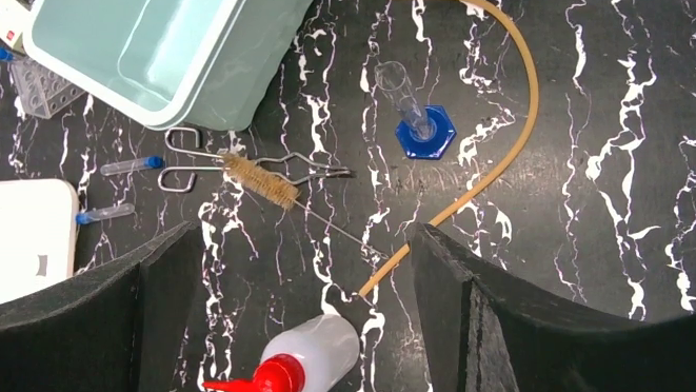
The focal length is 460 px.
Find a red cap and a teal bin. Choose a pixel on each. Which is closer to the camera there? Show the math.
Red cap: at (275, 385), depth ~ 31.1 cm
Teal bin: at (170, 7), depth ~ 54.4 cm
Depths: 31.1 < 54.4
Answer: red cap
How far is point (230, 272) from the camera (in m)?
0.496
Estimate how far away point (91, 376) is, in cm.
8.0
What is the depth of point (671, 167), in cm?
37.2
